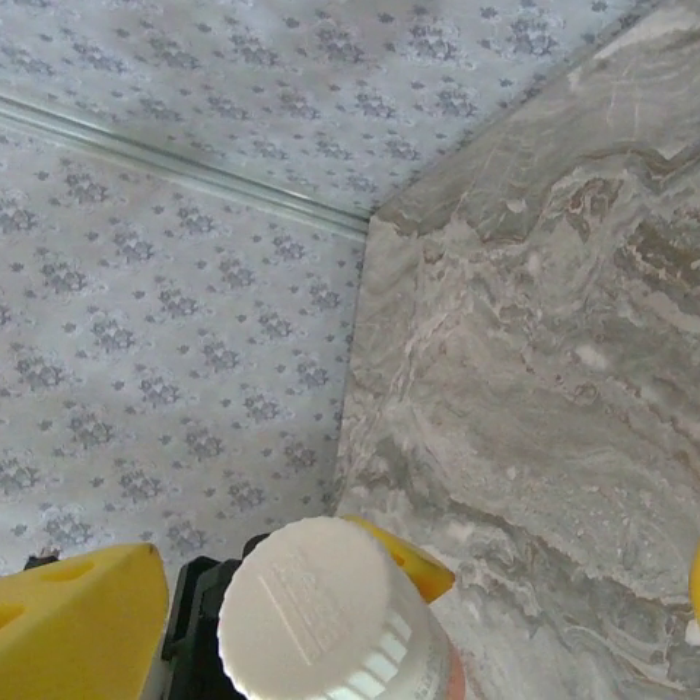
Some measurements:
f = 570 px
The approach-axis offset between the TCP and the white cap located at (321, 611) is 1.6 centimetres.
